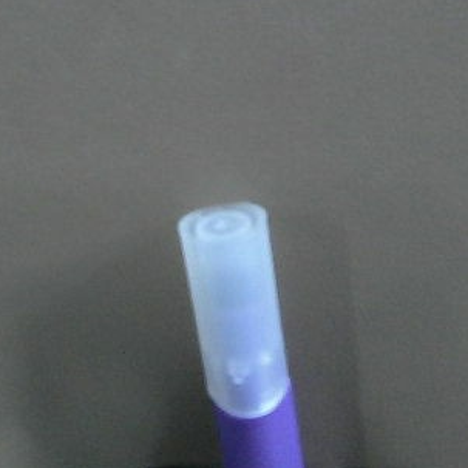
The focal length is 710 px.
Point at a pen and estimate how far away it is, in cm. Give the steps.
Location: (223, 238)
Endpoints: (202, 362), (283, 350)
Span in pixels = sqrt((283 - 202)^2 + (362 - 350)^2) = 82 px
Actual span ≈ 1.5 cm
Depth = focal length * actual span / span in pixels = 710 * 1.5 / 82 = 13.0 cm
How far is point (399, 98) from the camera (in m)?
0.122
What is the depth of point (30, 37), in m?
0.123
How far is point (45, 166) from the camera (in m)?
0.130
